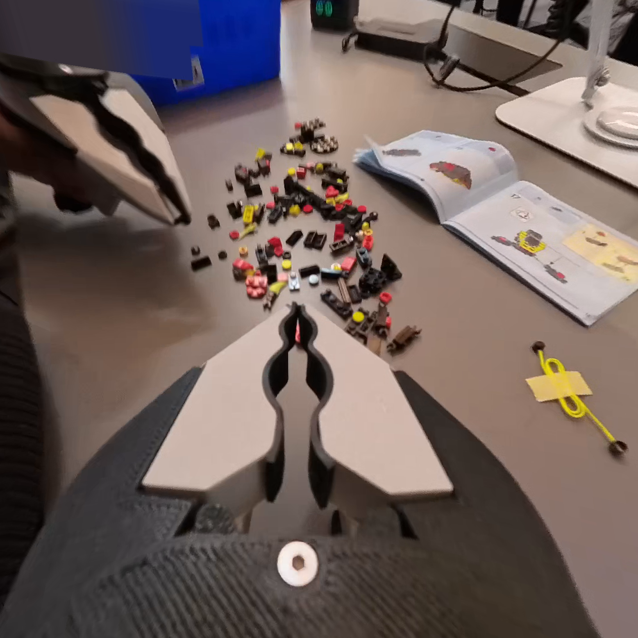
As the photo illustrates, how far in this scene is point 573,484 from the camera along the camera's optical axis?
180mm

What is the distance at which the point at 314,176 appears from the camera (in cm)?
34.9

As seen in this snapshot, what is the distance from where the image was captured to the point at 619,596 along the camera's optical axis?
0.15 metres

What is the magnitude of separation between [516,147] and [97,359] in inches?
17.53

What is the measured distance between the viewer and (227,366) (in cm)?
9.3

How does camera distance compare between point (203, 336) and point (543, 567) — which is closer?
point (543, 567)

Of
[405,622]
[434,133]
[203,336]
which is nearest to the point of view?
[405,622]

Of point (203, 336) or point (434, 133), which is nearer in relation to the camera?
point (203, 336)

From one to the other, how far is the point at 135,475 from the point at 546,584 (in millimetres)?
73

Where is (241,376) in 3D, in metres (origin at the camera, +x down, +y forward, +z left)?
(0.016, 0.090, 0.022)

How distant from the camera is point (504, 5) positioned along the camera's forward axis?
1.91m

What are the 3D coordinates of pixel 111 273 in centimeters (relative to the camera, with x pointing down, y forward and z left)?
(-3.8, 27.2, 17.7)

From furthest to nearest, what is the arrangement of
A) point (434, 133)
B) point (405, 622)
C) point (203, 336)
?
1. point (434, 133)
2. point (203, 336)
3. point (405, 622)

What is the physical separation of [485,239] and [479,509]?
266 mm

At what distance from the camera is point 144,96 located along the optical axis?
0.24m

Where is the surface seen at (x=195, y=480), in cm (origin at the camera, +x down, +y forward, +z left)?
(3.2, 6.2, 2.5)

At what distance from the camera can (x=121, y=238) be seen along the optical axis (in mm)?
297

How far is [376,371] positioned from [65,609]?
78 mm

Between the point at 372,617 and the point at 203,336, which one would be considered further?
the point at 203,336

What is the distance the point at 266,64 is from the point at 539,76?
0.36 m

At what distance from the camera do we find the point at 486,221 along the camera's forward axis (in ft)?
0.98

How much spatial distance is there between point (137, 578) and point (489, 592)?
0.05 m

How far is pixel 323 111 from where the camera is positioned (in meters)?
0.43
